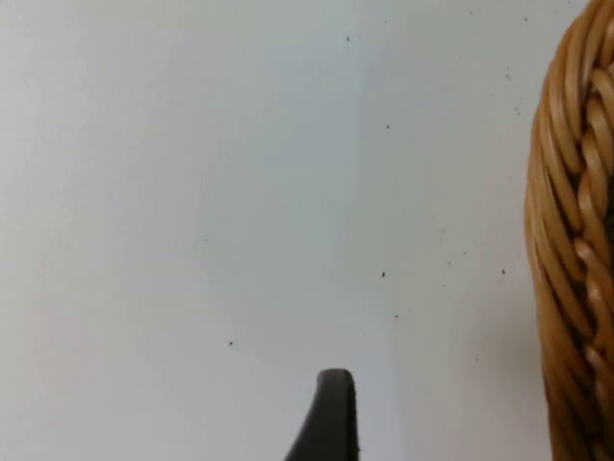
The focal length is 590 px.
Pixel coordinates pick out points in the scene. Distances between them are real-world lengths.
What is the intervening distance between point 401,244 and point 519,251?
0.125ft

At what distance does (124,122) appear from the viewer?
0.179 m

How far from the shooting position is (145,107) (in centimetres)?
17.8

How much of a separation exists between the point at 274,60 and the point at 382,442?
129 mm

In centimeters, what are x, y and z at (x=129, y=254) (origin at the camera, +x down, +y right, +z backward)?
(0.4, -5.7, -18.5)

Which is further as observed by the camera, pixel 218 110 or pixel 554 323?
pixel 218 110

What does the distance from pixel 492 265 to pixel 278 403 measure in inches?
3.29

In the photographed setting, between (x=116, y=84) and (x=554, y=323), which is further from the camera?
(x=116, y=84)

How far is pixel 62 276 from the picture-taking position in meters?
0.185

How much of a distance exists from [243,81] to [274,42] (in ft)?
0.048

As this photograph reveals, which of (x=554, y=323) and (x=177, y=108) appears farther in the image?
(x=177, y=108)

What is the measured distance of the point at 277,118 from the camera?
0.181m

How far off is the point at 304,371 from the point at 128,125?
0.314ft

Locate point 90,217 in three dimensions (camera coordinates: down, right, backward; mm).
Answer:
(-7, -68, -183)

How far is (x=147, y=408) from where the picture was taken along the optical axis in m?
0.194

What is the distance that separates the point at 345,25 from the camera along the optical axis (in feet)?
0.580

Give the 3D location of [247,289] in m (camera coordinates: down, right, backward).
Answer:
(0.016, -0.020, -0.189)

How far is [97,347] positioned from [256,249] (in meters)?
0.060

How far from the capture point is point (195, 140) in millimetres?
181

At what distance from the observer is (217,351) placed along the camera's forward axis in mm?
192

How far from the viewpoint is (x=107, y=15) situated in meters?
0.174
